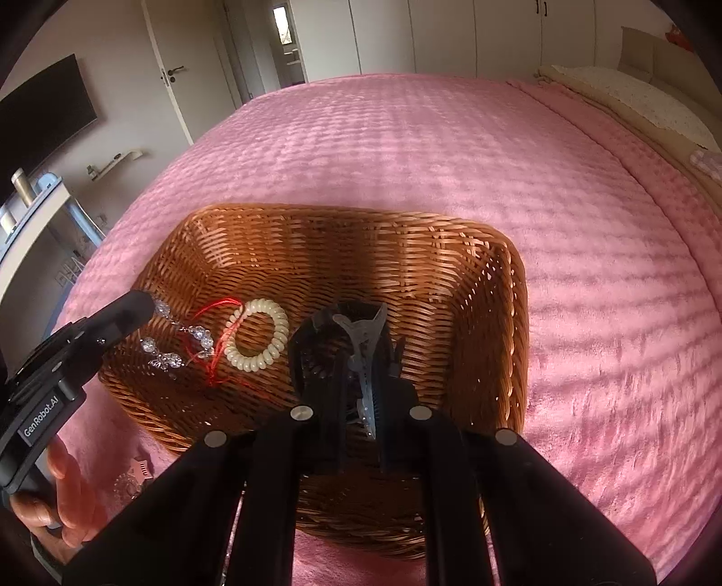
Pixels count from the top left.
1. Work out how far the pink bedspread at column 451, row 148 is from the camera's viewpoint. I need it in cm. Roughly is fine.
37 centimeters
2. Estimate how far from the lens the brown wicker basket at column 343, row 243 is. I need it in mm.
208 millimeters
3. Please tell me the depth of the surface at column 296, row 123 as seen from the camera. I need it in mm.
529 millimeters
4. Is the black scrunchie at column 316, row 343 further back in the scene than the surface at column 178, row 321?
Nope
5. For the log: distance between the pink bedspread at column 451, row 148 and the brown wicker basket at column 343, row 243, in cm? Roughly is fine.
29 centimeters
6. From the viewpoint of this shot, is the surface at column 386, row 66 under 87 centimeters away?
Nope
